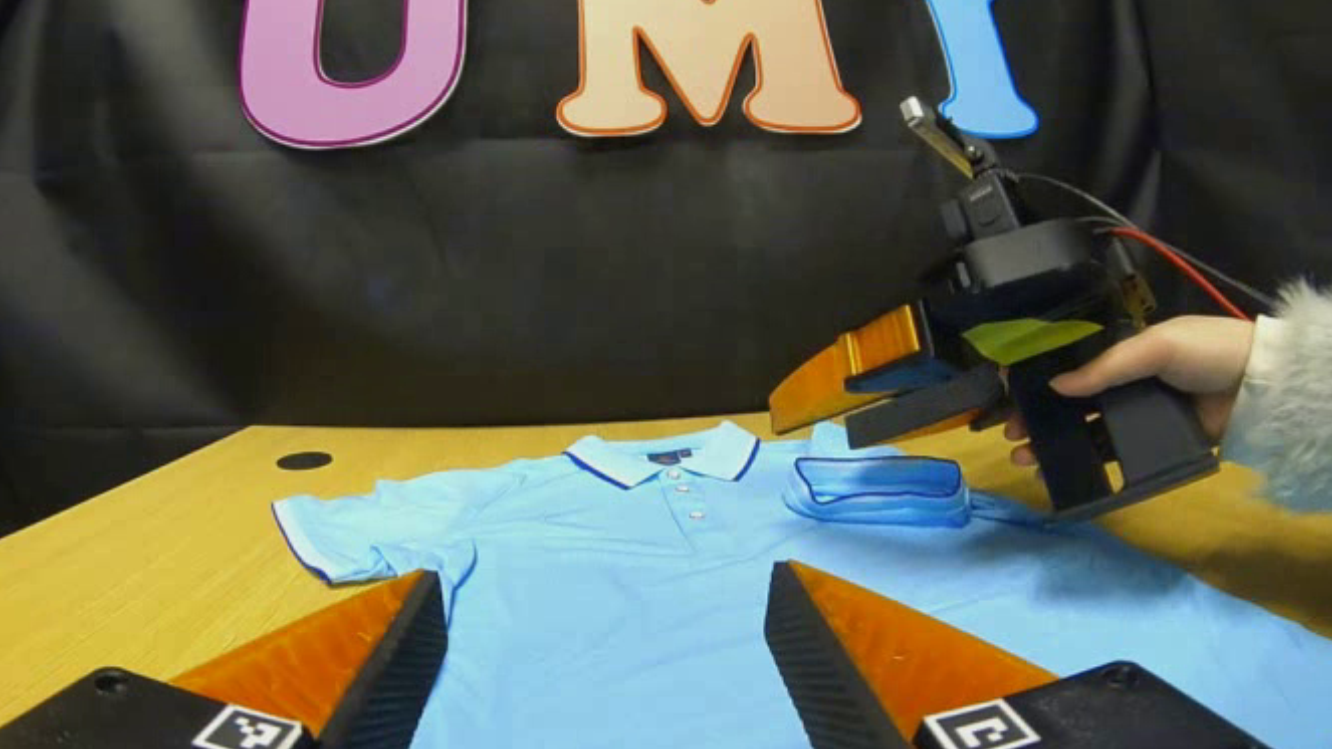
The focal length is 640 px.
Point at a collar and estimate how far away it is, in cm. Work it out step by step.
Location: (720, 448)
Edges: (574, 460), (758, 449)
Apparent size = √((758 − 574)² + (460 − 449)²) = 184 px
True size ≈ 14.5 cm
Distance = focal length × true size ÷ apparent size = 640 × 14.5 ÷ 184 = 50.4 cm
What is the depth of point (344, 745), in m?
0.07
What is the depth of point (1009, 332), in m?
0.21
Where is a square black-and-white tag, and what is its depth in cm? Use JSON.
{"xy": [248, 733], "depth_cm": 5.9}
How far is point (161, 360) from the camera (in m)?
0.62
